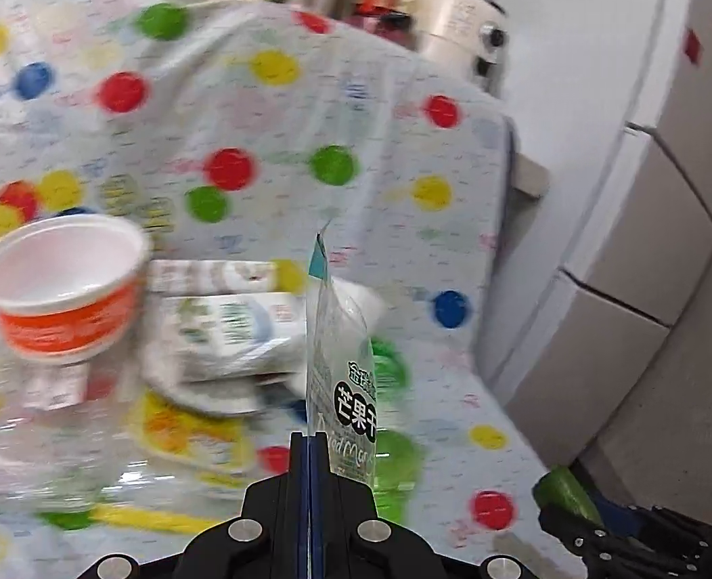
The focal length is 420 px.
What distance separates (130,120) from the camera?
30.8cm

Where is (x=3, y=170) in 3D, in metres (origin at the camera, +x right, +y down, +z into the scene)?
(-0.317, -0.126, 0.273)

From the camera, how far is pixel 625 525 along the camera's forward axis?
0.634 feet

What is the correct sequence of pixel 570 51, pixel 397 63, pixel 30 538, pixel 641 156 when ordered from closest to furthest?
1. pixel 30 538
2. pixel 397 63
3. pixel 641 156
4. pixel 570 51

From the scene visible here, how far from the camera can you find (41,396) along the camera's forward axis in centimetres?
21.6

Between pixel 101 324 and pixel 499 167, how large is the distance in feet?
1.530

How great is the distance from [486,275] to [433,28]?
49.2cm

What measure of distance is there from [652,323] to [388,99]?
730mm

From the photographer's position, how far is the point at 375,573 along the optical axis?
63mm

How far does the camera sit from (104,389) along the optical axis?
254 mm

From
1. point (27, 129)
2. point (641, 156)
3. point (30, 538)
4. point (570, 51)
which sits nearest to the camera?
point (30, 538)

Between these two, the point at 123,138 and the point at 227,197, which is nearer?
the point at 123,138

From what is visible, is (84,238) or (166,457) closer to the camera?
(166,457)

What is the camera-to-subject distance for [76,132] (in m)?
0.290

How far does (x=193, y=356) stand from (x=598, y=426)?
104.8 cm

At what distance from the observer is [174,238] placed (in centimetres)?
36.8

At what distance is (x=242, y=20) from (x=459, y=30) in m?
0.488

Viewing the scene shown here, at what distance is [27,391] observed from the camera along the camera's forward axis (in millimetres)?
215

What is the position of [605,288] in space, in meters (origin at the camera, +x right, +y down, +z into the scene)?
(0.413, -0.015, 0.603)

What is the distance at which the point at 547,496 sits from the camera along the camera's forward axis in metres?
0.226

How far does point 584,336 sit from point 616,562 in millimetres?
576

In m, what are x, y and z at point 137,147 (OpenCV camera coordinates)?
(-0.189, -0.133, 0.321)

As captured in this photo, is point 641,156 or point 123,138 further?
point 641,156
